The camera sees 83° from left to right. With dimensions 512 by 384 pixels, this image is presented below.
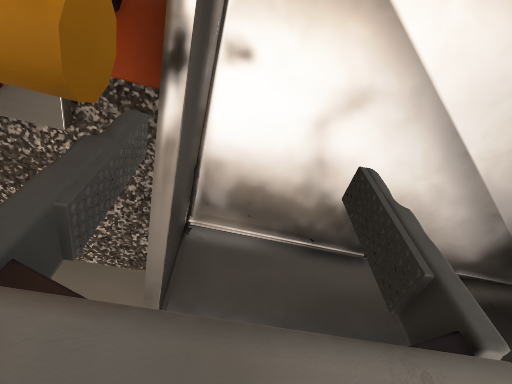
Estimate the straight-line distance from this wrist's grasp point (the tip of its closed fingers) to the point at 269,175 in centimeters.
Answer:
21.7

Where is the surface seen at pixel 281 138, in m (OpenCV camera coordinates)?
(0.029, -0.062, 0.333)

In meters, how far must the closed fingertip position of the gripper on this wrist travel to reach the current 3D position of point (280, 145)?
0.199

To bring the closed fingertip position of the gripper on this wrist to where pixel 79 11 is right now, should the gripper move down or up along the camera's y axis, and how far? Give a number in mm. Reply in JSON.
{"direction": "up", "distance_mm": 28}

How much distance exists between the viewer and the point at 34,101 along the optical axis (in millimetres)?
300

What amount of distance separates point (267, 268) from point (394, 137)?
0.728 feet

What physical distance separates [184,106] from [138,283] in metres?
0.696

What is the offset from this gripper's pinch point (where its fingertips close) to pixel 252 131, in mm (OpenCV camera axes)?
(-3, -53, 183)

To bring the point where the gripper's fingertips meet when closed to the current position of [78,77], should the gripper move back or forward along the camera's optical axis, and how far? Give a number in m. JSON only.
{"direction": "back", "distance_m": 0.069}

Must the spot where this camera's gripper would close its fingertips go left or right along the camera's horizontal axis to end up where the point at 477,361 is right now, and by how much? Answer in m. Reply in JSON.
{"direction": "right", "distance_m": 0.043}

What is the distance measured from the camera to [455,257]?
0.446 m

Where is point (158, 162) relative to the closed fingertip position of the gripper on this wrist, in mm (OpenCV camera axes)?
(-63, -4, 44)

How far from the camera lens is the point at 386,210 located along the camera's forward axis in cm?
11.7

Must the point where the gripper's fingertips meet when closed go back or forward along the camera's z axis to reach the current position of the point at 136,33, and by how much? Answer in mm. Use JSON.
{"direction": "forward", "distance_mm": 48}

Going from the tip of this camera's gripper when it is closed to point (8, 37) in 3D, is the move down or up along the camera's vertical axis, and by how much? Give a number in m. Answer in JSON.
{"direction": "up", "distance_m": 0.019}

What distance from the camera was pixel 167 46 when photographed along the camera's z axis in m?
0.151

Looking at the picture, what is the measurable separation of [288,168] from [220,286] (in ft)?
0.532

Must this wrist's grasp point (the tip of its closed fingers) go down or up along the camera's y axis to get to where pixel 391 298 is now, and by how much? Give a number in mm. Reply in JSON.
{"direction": "down", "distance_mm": 54}

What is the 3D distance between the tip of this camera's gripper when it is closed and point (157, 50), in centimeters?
11.9

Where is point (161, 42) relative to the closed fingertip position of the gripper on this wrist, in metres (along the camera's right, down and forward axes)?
(-0.063, -0.086, 0.051)
